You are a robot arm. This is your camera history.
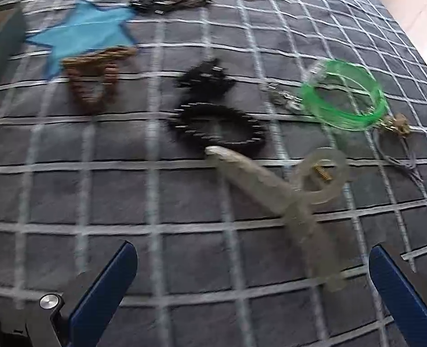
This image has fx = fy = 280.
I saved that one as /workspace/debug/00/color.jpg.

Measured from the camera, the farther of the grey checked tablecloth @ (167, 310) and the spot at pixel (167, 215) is the spot at pixel (167, 215).
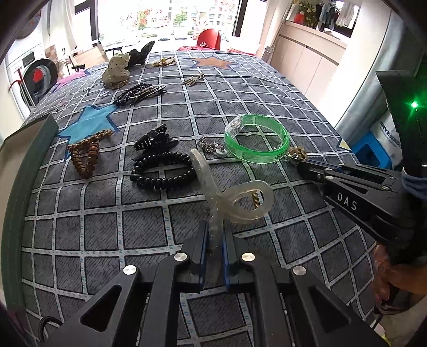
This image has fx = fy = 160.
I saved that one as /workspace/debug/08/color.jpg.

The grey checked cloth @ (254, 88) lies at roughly 11.2 in from the camera.
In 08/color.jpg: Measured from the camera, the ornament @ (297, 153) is 7.1 in away.
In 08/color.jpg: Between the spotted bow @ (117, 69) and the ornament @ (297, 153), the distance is 14.5 in.
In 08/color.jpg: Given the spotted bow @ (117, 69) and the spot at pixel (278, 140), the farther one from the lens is the spotted bow @ (117, 69).
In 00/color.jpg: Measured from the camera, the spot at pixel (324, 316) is 5.4 in away.
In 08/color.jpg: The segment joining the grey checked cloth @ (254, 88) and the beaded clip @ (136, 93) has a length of 8.6 in.
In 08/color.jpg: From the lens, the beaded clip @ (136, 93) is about 8.5 in away.
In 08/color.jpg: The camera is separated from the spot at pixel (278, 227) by 5.5 in.
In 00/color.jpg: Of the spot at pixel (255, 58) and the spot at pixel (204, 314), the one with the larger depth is the spot at pixel (255, 58).
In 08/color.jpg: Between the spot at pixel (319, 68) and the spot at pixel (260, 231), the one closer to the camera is the spot at pixel (260, 231).
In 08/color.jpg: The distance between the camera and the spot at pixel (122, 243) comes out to 4.4 in.
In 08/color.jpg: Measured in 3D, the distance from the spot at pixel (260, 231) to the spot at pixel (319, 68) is 64.9 in.
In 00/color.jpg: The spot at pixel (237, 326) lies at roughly 5.2 in from the camera.
